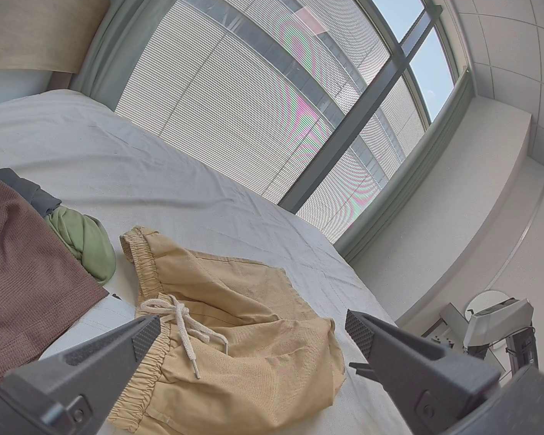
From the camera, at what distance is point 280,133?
129.8cm

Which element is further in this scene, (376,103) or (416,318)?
(416,318)

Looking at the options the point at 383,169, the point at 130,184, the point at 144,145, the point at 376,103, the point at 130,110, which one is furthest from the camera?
the point at 383,169

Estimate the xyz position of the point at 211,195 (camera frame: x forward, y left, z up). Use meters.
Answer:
(0.719, 0.224, 0.082)

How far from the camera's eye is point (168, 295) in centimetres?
23.8

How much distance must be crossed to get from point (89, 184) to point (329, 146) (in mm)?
1492

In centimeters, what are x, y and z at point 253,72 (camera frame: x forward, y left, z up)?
(101.0, 9.2, 85.7)

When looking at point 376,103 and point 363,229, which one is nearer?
point 376,103

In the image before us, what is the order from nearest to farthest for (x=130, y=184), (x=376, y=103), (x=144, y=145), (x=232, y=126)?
(x=130, y=184)
(x=144, y=145)
(x=232, y=126)
(x=376, y=103)

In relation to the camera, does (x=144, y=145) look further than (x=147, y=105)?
No

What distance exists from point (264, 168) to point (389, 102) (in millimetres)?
1238

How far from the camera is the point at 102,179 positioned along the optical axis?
34.6 cm

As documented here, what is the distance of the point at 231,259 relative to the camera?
473 millimetres

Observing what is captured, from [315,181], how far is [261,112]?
643mm

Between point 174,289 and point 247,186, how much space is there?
120.1 cm

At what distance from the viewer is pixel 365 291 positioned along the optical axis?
1.102 metres

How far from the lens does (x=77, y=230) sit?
0.605 ft

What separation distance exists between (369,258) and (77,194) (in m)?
2.287

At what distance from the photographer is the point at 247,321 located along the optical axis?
0.951ft

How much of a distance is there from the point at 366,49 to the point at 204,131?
138.8 cm

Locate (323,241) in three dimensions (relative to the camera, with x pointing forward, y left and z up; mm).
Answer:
(1462, -383, -174)

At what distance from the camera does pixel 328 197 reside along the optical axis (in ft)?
5.484

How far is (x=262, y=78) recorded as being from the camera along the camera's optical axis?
41.52 inches
